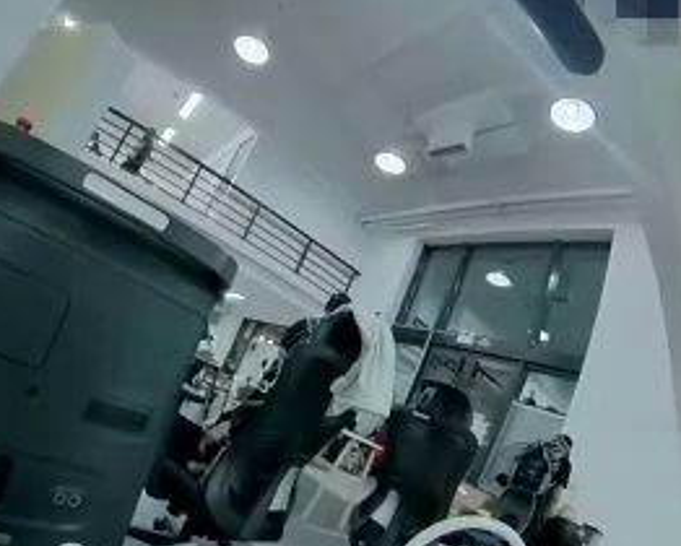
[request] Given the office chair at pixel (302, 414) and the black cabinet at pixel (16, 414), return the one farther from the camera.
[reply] The office chair sits farther back.
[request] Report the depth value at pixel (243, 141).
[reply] Close to 6.46 meters.
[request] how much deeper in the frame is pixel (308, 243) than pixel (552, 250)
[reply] 1.03 meters, approximately.
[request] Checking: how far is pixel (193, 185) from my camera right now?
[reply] Its depth is about 5.80 meters.
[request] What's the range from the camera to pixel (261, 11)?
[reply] Depth: 4.82 meters.
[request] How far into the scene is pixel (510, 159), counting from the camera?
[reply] Roughly 5.83 meters.
